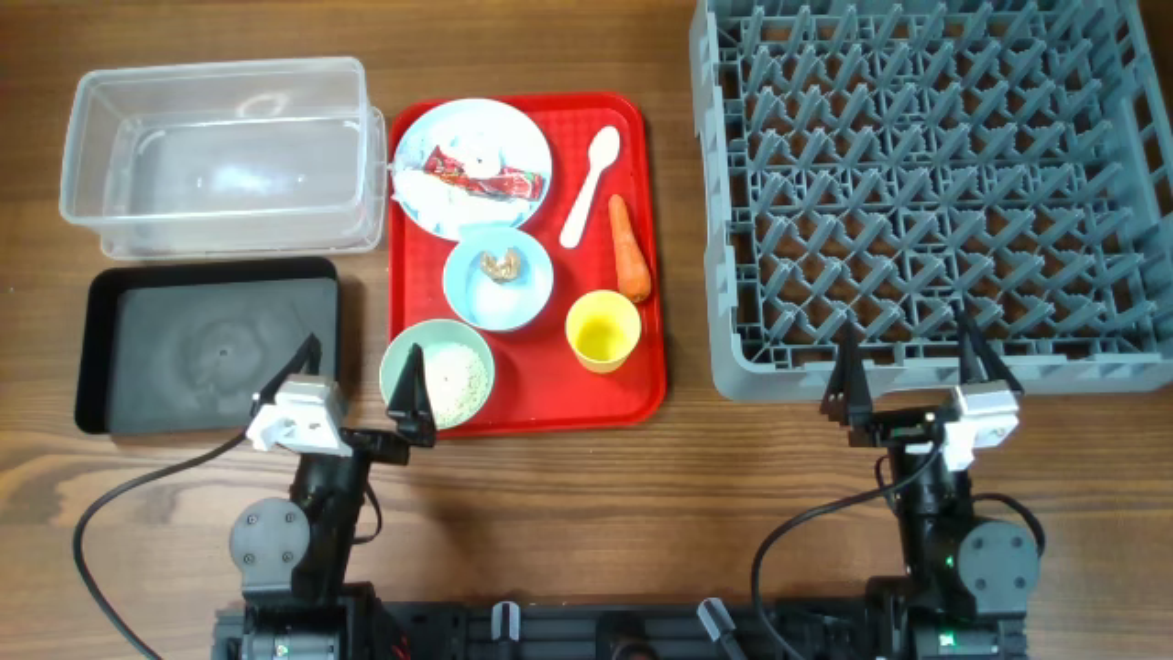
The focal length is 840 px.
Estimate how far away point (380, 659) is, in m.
0.725
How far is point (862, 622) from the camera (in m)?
0.710
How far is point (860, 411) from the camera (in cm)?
64.1
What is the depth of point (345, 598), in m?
0.649
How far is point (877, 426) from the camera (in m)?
0.640
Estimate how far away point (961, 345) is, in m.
0.696
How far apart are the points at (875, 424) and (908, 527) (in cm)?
8.8
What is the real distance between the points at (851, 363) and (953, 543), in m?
0.153
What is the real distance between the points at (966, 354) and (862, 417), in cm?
12.5
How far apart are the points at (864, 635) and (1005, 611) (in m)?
0.167
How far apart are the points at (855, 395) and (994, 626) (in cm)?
20.1
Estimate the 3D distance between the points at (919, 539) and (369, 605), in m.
0.451
